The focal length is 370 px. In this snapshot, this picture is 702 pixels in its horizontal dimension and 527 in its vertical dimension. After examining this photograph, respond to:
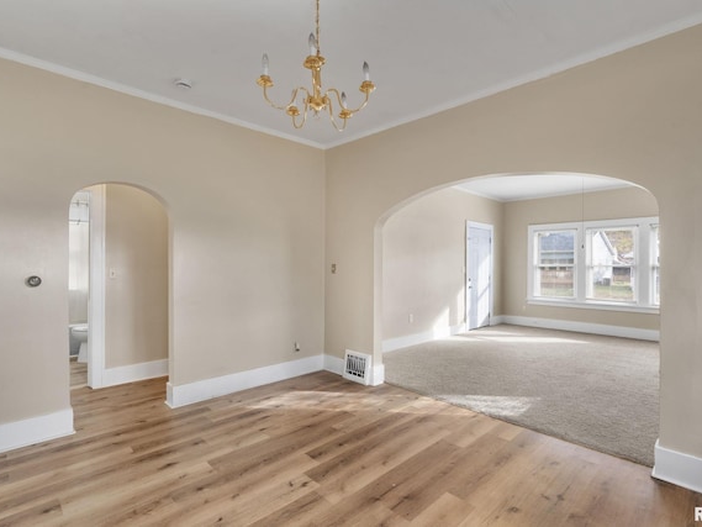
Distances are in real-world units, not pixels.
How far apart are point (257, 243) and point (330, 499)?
2736 millimetres

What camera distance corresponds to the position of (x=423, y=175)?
3.79 meters

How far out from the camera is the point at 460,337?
6.86 m

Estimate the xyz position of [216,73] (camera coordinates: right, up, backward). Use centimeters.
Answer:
(-109, 154, -304)

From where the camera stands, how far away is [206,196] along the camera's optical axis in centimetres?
382

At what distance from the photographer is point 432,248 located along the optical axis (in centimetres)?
668

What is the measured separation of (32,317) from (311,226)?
2.80 metres

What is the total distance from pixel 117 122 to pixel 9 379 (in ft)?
7.23

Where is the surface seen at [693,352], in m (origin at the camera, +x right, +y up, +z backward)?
(2.18, -0.57, -2.31)

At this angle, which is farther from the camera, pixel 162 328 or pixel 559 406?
pixel 162 328

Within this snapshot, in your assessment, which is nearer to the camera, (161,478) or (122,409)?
(161,478)

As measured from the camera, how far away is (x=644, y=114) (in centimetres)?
247

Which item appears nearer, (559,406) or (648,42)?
(648,42)

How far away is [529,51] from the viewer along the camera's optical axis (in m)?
2.67

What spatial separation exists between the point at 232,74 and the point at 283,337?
110 inches

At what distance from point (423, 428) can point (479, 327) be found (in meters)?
5.16

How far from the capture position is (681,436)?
92.4 inches

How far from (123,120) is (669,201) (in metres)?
4.28

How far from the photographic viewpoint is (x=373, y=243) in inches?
168

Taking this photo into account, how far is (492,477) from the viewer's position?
243 centimetres

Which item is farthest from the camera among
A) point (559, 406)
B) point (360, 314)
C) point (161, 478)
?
point (360, 314)

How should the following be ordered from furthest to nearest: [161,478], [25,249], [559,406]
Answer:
1. [559,406]
2. [25,249]
3. [161,478]

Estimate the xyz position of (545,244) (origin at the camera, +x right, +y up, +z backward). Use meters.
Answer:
(4.23, 0.40, -7.95)
